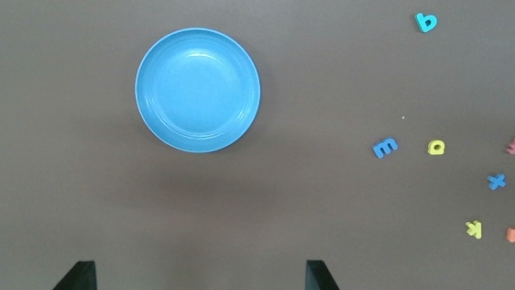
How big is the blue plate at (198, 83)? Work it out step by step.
Physical span ≈ 19.5 cm
Edge pixels: (197, 28), (197, 151)
Span in pixels = 151 − 28 = 123 px
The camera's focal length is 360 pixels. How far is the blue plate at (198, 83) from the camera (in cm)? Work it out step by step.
Distance from the camera = focal length × physical span ÷ span in pixels = 360 × 19.5 ÷ 123 = 57.1 cm
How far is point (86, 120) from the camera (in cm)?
59.8
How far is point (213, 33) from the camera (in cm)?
54.1
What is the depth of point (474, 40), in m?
0.56
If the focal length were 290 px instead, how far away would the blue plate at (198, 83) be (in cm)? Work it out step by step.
Distance from the camera = focal length × physical span ÷ span in pixels = 290 × 19.5 ÷ 123 = 46.0 cm
